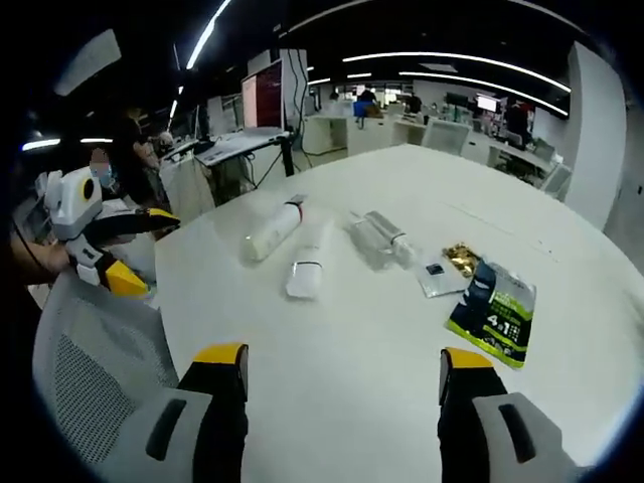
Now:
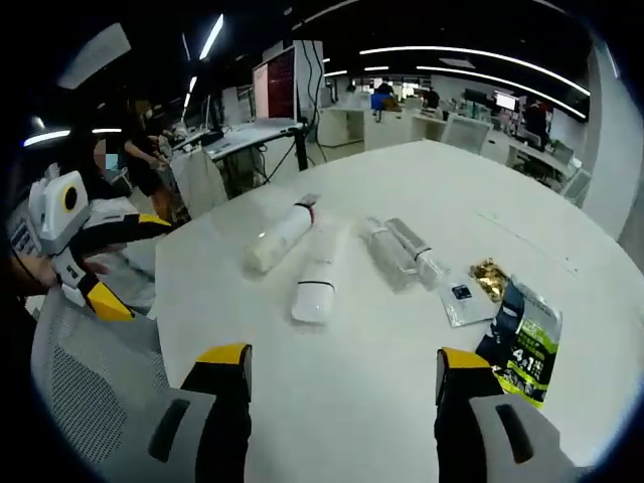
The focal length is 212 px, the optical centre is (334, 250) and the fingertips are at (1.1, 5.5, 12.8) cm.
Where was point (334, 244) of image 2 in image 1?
[321, 235]
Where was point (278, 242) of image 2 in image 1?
[271, 234]
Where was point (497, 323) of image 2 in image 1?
[469, 294]
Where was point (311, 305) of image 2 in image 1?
[303, 282]
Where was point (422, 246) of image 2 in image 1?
[397, 232]
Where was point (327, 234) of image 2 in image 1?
[314, 228]
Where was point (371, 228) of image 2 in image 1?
[353, 220]
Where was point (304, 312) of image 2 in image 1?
[297, 288]
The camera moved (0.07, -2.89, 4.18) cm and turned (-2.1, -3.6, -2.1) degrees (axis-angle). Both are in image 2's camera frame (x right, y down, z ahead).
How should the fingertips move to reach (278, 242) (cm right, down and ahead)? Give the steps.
In image 1: (271, 234)
Lens distortion: small
With the camera's turn undone = (271, 234) rotated by (2.1, 3.6, 2.1) degrees = (286, 224)
Disparity in y = 224 - 242 = -18 px
Pixels from centre = 224 - 250 = -26 px
Depth = (focal length * move down - pixels from centre * move ahead) / disparity = (212 * (-2.89) - (-26) * 4.18) / (-18) = (-612.68 - (-108.68)) / (-18) = -504 / (-18) = 28.0 cm
Right of the camera ~ -7.7 cm
Down from the camera ~ -1.1 cm
From the fingertips = (right, down, depth) - fingertips = (-7.7, -1.1, 28.0) - (1.1, 5.5, 12.8) = (-8.8, -6.6, 15.2) cm
Would the fingertips close on that exact spot? no
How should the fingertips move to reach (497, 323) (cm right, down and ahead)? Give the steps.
In image 1: (469, 294)
Lens distortion: too large to triangulate
Depth by eye ~ 18.3 cm
Right of the camera ~ 19.0 cm
Down from the camera ~ 8.6 cm
From the fingertips = (right, down, depth) - fingertips = (19.0, 8.6, 18.3) - (1.1, 5.5, 12.8) = (17.9, 3.1, 5.5) cm
Would the fingertips close on that exact spot? no
